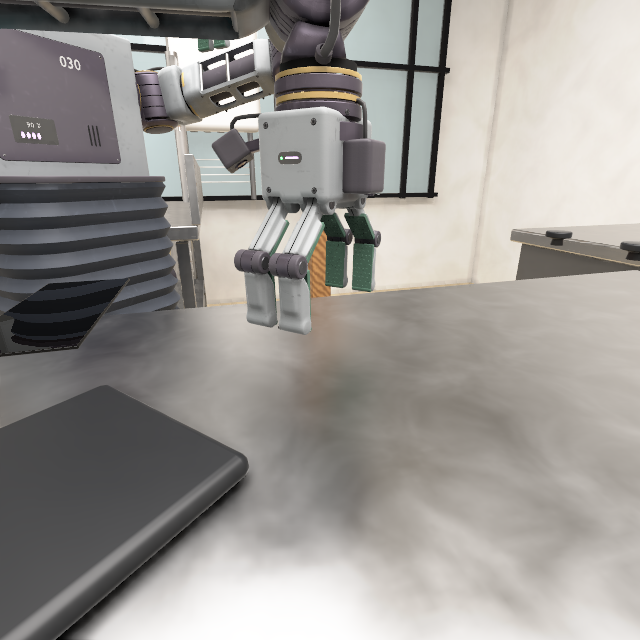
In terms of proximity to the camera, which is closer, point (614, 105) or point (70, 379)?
point (70, 379)

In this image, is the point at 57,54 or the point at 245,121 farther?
the point at 245,121

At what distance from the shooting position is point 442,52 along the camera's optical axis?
2971 millimetres

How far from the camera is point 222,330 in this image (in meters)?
0.392

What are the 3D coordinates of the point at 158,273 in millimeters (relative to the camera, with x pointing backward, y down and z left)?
(-770, -93, 324)

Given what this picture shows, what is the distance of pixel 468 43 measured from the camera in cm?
310.1

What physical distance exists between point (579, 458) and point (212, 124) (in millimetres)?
2850

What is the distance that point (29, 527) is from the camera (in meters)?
0.155

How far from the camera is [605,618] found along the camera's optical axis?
0.442 ft

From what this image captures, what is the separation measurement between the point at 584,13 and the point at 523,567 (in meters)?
3.551

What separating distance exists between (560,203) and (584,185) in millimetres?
207

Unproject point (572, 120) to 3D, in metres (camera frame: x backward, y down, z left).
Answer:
(-2.652, -1.381, -1.748)

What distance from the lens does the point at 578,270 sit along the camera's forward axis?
1.051 metres

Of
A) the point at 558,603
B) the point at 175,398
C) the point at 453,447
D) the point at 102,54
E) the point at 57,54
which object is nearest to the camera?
the point at 558,603

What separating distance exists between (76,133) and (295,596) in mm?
827

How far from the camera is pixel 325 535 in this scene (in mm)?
167

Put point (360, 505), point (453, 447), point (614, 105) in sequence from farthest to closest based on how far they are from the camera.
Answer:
point (614, 105) → point (453, 447) → point (360, 505)

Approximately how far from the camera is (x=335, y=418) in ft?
0.813

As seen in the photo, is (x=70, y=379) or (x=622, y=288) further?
(x=622, y=288)

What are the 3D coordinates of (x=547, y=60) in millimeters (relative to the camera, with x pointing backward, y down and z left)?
(-2793, -1892, -1659)

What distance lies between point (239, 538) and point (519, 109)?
3.792m

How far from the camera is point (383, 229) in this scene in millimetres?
3437

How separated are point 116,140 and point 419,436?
0.822 m
